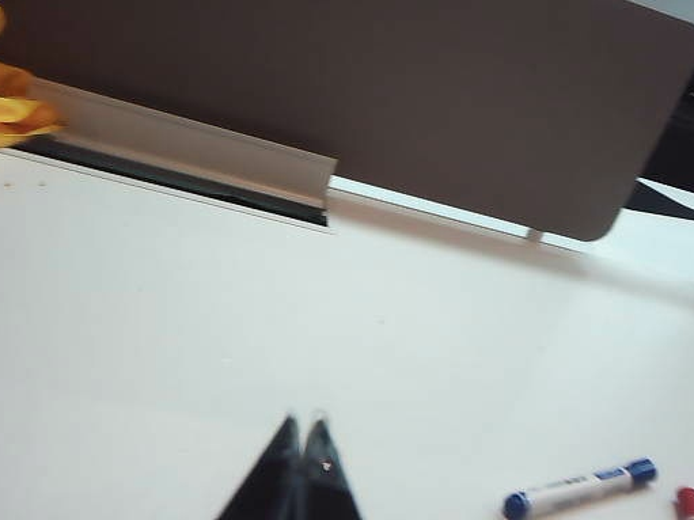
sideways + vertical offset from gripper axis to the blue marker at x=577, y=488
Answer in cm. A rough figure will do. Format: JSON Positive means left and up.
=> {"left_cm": -15, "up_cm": -29}
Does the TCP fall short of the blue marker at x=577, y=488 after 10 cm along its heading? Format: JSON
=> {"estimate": true}
